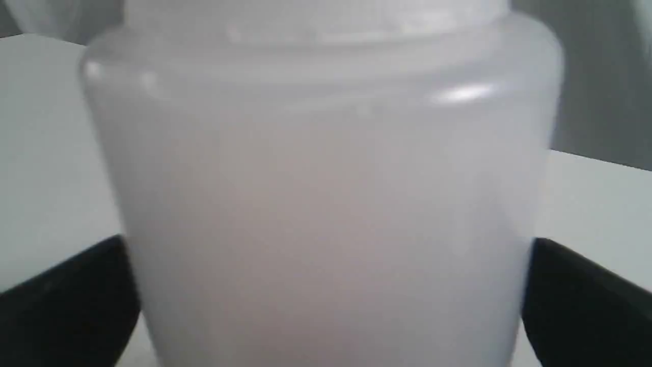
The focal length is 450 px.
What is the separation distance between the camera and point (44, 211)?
0.278 m

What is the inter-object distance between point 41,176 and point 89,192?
4.4 centimetres

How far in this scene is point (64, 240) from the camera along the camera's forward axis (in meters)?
0.253

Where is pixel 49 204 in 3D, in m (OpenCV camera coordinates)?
(-0.171, 0.020, 0.284)

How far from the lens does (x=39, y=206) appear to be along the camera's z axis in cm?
28.2

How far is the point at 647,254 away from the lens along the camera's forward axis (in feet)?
0.878

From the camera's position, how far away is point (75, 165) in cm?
33.2

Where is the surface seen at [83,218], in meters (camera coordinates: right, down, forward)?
(-0.144, 0.027, 0.272)

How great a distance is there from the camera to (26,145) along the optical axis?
0.356 metres

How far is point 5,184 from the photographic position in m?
0.301

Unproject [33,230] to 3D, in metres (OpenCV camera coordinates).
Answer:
(-0.165, 0.032, 0.259)

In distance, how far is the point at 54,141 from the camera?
1.198ft

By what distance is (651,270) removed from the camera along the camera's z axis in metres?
0.253
